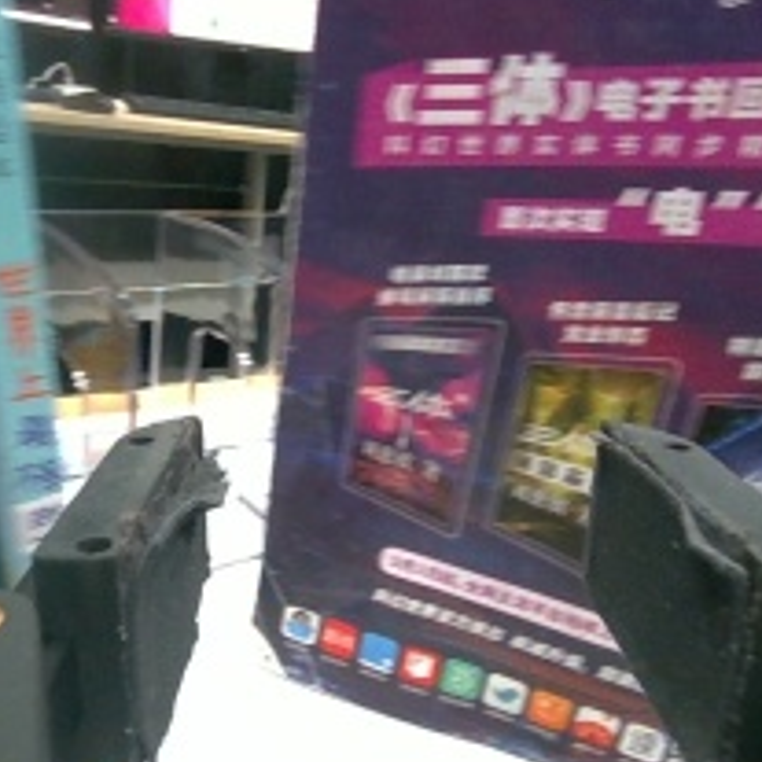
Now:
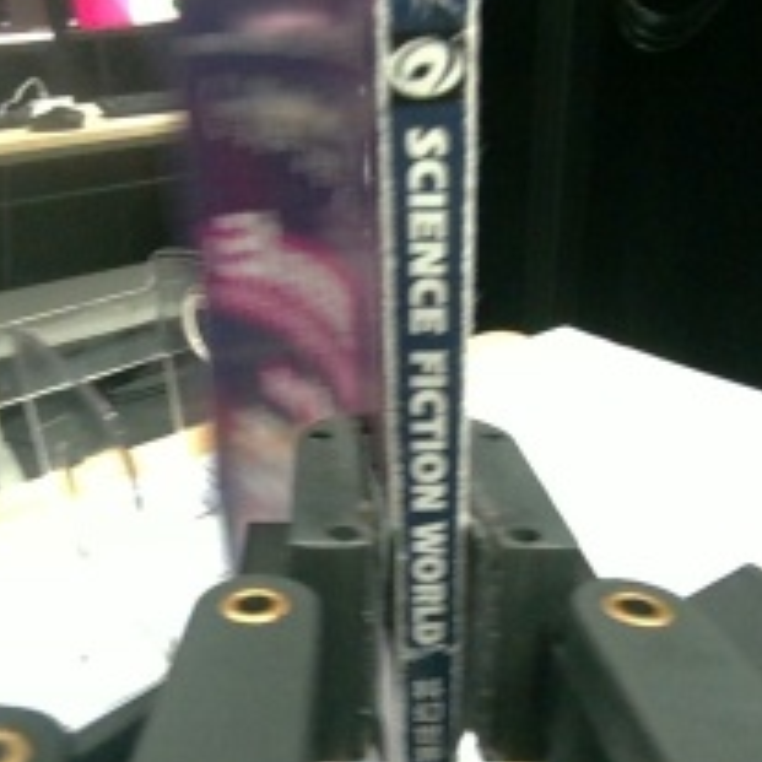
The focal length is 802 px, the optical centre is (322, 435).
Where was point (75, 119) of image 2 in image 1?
[107, 105]
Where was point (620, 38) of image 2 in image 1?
hidden
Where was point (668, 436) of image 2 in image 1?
hidden
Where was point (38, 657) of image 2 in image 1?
hidden
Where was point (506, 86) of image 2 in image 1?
hidden
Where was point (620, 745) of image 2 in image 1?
on the gripper
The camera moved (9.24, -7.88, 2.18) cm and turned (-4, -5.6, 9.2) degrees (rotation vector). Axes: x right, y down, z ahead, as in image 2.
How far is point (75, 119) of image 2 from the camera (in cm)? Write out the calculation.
Same point in image 1: (107, 105)
Lens distortion: small
With the camera's turn undone = (107, 105) rotated by (4, 5.6, -9.2) degrees = (129, 80)
Parallax in x = 129 - 75 = 54 px
Pixels from centre = 129 - 322 = -193 px
Depth = (focal length × move right - pixels from centre × move ahead) / parallax = (802 × 9.24 - (-193) × 2.18) / 54 = (7410.48 - (-420.74)) / 54 = 7831.22 / 54 = 145.0 cm
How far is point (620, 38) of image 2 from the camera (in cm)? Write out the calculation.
Same point in image 1: hidden, so can't triangulate
Depth by eye ≈ 143.8 cm
